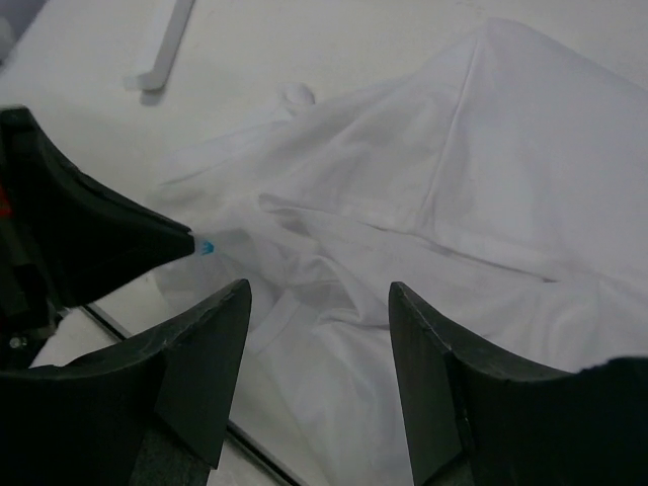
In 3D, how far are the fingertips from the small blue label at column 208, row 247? 19.6 centimetres
